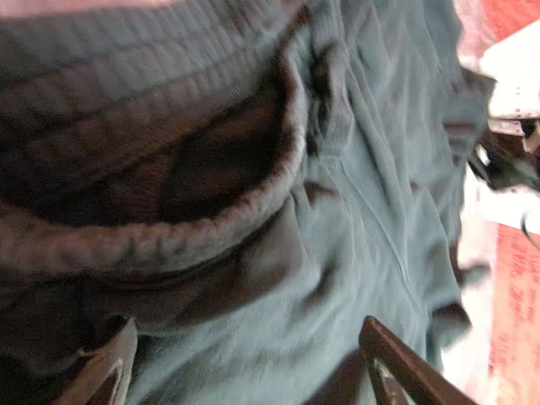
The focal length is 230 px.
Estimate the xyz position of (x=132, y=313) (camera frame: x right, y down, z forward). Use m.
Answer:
(-0.065, 0.049, 0.101)

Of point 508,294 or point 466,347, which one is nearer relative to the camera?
point 466,347

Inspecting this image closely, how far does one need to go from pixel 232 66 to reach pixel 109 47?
55 millimetres

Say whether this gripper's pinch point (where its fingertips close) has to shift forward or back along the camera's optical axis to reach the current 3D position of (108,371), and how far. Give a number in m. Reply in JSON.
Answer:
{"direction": "back", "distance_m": 0.023}

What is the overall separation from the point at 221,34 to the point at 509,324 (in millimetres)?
893

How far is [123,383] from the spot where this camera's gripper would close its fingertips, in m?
0.049

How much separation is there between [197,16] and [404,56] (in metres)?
0.218

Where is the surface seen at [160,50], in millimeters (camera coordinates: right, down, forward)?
(-49, -63, 97)

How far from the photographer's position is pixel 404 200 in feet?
0.782

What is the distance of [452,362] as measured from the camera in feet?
1.351

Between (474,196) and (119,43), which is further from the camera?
(474,196)

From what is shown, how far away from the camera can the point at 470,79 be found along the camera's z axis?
366 mm

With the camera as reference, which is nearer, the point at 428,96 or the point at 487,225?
the point at 428,96

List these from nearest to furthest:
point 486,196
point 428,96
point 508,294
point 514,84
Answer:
1. point 428,96
2. point 514,84
3. point 486,196
4. point 508,294

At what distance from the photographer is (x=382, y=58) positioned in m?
0.201

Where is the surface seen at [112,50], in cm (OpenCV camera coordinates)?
(-6.6, -5.9, 8.8)

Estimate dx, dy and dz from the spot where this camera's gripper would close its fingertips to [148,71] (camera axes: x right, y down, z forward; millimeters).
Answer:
(-44, -104, 1)

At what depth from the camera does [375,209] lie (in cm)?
20.6

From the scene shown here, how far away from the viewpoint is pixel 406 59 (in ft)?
0.782

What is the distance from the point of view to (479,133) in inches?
11.52

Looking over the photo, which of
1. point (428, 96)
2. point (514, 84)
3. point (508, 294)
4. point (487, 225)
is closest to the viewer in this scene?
point (428, 96)

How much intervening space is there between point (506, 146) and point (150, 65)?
1.151 feet

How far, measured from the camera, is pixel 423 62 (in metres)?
0.276

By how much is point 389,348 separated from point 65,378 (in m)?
0.101

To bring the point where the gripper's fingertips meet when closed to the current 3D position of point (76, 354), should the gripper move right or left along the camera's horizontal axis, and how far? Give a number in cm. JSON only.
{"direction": "left", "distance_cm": 6.6}

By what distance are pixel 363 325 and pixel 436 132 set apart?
315 mm

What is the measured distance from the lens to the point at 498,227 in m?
0.604
